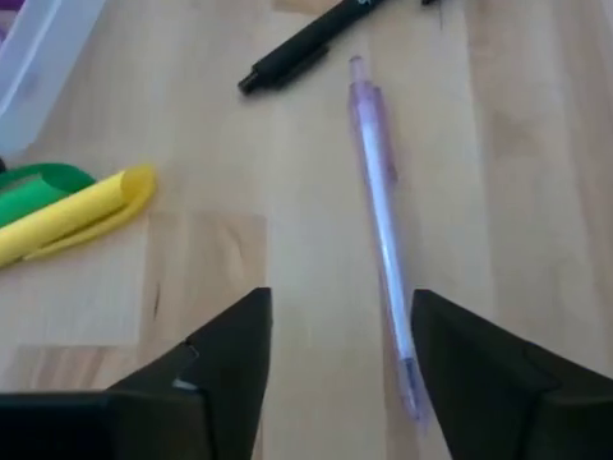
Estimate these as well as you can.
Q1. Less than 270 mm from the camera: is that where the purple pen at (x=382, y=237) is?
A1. Yes

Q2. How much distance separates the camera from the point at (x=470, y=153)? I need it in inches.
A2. 7.2 in

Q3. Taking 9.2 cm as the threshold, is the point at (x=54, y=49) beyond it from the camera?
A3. Yes

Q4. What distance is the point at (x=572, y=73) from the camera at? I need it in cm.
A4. 20.2 cm

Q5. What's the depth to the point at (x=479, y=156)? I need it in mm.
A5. 183 mm

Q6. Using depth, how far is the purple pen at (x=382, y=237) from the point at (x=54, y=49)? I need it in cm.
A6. 14.0 cm

